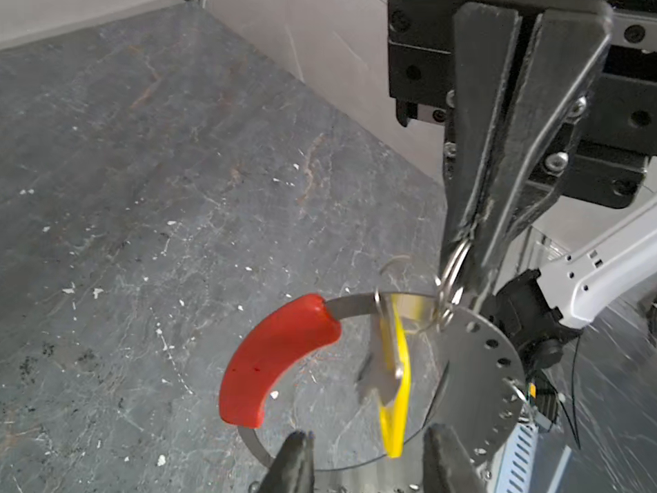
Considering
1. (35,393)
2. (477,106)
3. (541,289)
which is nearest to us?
(477,106)

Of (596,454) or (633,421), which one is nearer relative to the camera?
(596,454)

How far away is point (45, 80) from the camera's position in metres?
0.634

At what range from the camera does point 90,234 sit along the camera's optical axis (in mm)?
530

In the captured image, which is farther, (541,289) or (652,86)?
(541,289)

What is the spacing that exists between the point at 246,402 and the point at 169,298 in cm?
38.4

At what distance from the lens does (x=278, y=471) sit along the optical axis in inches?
3.44

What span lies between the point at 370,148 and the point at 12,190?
0.500m

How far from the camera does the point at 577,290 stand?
460mm

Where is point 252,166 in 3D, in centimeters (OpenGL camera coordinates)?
(-10.6, 11.1, -67.3)

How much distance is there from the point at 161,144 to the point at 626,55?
0.597m

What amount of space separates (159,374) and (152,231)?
161 millimetres

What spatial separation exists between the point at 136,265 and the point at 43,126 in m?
0.220

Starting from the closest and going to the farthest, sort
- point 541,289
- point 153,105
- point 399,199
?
point 541,289 < point 153,105 < point 399,199

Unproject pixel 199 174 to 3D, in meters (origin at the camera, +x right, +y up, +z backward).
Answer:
(-0.169, 0.094, -0.631)

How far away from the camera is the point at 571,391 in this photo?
2.052 ft

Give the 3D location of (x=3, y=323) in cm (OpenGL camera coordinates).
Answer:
(-28.8, -6.1, -45.5)

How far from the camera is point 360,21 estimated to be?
78.2 cm

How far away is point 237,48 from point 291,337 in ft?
2.577

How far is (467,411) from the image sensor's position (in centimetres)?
14.6

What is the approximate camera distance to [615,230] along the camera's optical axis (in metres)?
0.444

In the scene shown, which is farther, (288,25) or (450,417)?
(288,25)

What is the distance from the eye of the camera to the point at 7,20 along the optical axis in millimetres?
648
